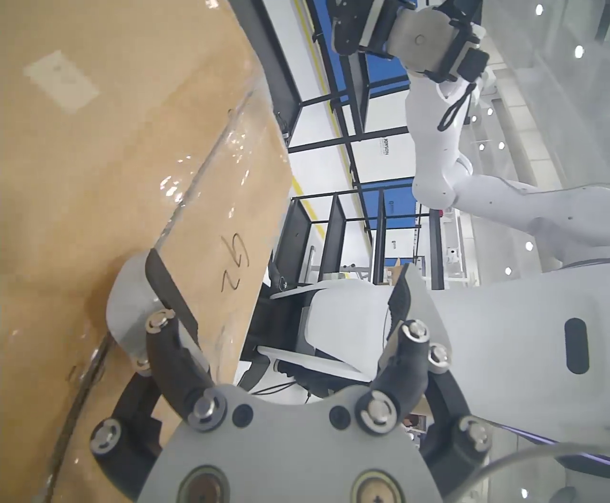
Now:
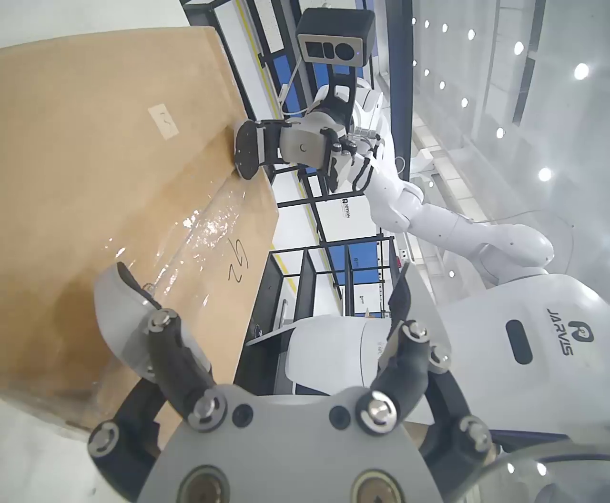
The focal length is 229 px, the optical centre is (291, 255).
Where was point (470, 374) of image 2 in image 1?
[509, 369]
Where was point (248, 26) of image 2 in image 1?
out of view
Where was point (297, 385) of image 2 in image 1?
[317, 350]
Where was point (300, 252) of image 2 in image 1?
[329, 198]
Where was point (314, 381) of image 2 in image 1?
[334, 348]
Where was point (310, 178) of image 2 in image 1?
[343, 108]
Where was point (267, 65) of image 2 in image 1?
out of view
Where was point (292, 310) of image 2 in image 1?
[319, 258]
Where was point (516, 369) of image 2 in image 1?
[569, 377]
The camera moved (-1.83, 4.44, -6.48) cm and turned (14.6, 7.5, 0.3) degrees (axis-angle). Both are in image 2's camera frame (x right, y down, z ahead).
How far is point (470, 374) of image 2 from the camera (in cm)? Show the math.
Match in image 1: (509, 369)
Lens distortion: too large to triangulate
Estimated depth ≈ 35.4 cm
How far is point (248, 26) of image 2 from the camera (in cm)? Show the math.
Match in image 1: out of view, so can't triangulate
Estimated depth ≈ 220.5 cm
